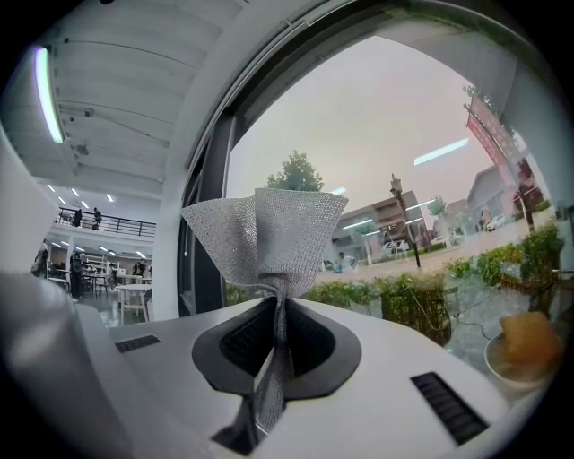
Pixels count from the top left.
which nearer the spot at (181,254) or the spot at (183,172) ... the spot at (181,254)
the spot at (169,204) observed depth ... 117.0 centimetres
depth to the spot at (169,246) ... 108.4 centimetres
